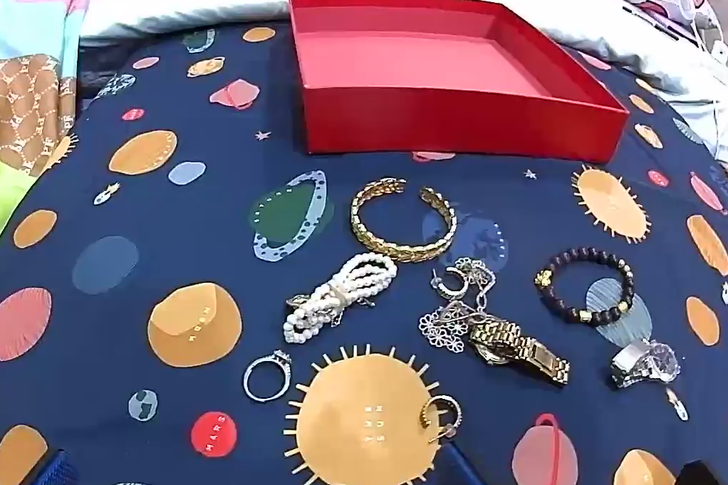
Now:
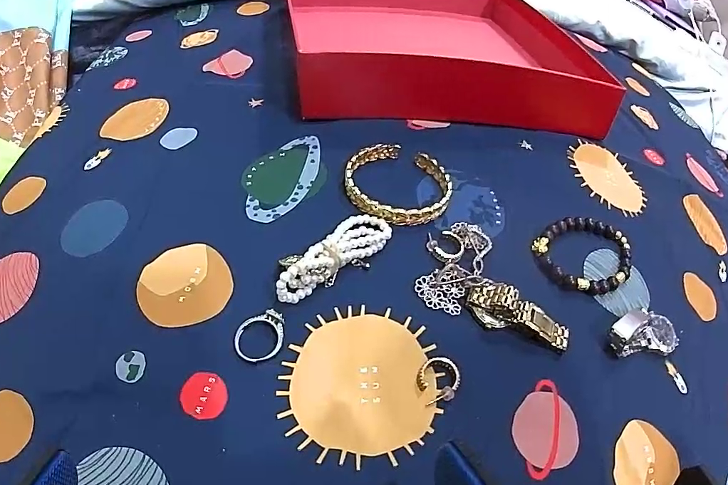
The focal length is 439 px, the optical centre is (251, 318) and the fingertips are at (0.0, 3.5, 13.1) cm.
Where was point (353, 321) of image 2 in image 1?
[358, 360]
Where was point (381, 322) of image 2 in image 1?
[386, 361]
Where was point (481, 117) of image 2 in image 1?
[486, 146]
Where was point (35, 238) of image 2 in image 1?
[46, 273]
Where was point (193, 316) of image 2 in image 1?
[203, 356]
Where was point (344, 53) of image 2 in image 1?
[349, 88]
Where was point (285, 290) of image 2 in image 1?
[292, 331]
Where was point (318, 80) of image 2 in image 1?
[325, 114]
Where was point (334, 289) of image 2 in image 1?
[340, 329]
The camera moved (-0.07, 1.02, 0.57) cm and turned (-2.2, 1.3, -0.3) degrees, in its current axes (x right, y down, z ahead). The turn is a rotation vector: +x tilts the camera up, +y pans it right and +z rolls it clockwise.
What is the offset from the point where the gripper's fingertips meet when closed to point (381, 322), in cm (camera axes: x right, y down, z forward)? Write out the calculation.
Match in image 1: (386, 361)
Lens distortion: too large to triangulate
Depth by eye ≈ 18.2 cm
Right of the camera = (x − centre x) × depth ÷ focal length = (381 − 251) × 18.2 ÷ 439 = 5.4 cm
Down from the camera = (y − centre y) × depth ÷ focal length = (322 − 318) × 18.2 ÷ 439 = 0.2 cm
Offset = (right, down, depth) − fingertips = (5.4, 0.2, 18.2) − (0.0, 3.5, 13.1) = (5.4, -3.3, 5.1) cm
Would closing now pinch that exact spot? no
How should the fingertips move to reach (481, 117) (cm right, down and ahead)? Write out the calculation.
Match in image 1: (486, 146)
Lens distortion: too large to triangulate
Depth by eye ≈ 23.7 cm
Right of the camera ≈ 15.1 cm
Down from the camera ≈ -13.2 cm
Offset = (right, down, depth) − fingertips = (15.1, -13.2, 23.7) − (0.0, 3.5, 13.1) = (15.1, -16.7, 10.6) cm
Would closing now pinch that exact spot? no
